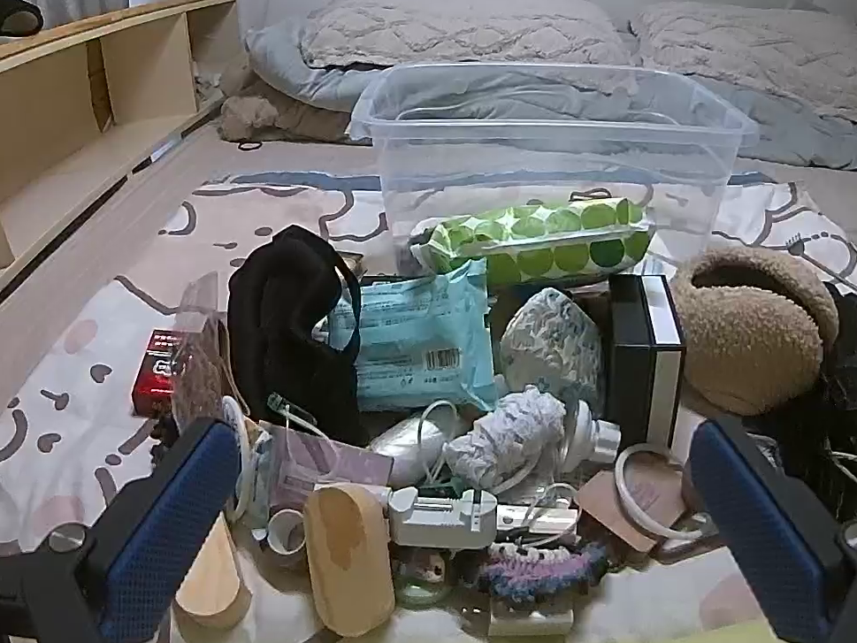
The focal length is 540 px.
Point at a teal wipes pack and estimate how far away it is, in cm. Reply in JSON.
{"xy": [415, 331], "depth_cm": 37.0}
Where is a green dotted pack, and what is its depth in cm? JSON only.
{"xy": [534, 240], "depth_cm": 38.9}
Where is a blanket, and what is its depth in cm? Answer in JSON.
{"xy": [773, 75], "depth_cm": 101.0}
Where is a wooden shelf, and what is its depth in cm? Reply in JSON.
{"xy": [21, 120], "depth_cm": 77.2}
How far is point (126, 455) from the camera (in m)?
0.34
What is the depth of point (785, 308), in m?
0.35
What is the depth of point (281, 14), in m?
1.33
